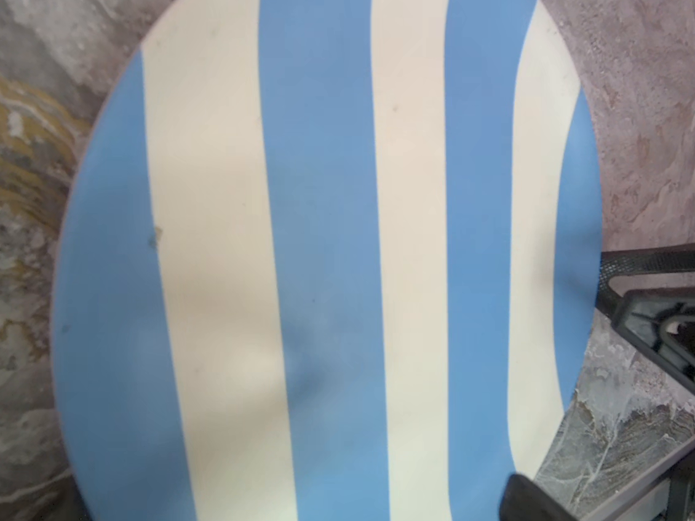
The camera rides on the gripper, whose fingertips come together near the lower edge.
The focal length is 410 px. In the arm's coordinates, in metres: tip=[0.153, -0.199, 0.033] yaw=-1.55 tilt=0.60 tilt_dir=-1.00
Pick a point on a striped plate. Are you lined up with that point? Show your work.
Striped plate: pixel (328, 283)
Where the gripper would land if lowered vertically: (264, 459)
Error right in the picture ≈ 0.021 m
Error up in the picture ≈ 0.042 m
Picture right, in the arm's axes = (cos(yaw), sin(yaw)) = (cos(-1.55), sin(-1.55)) = (0.021, -1.000)
Picture up, in the arm's axes = (-sin(yaw), cos(yaw)) = (1.000, 0.021)
Move = error right · picture right + error up · picture up = 0.021 · (0.021, -1.000) + 0.042 · (1.000, 0.021) = (0.042, -0.020) m
New position = tip + move = (0.153, -0.199) + (0.042, -0.020) = (0.195, -0.219) m
Length of the move = √(0.042² + (-0.020)²) = 0.047 m
Lined up (within 0.02 m)? 0.047 ≥ 0.02, so no
